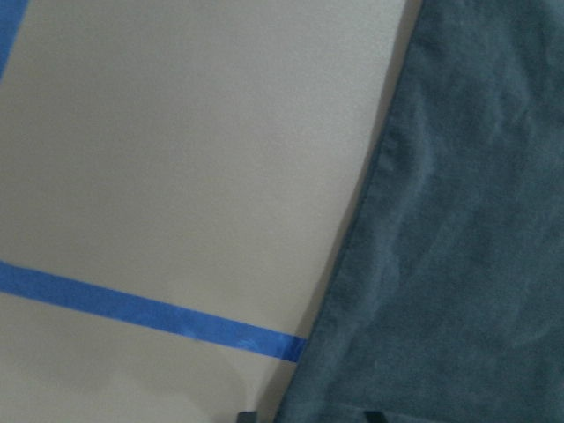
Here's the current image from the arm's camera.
sensor-to-pixel (482, 211) distance: 182 mm.
pixel (532, 90) camera distance: 183 mm.
deeper object, pixel (468, 32) vs pixel (33, 68): Pixel (468, 32).
pixel (535, 389) camera range: 196 mm.
pixel (411, 63) depth estimate: 165 mm.
depth at pixel (119, 33): 138 mm.
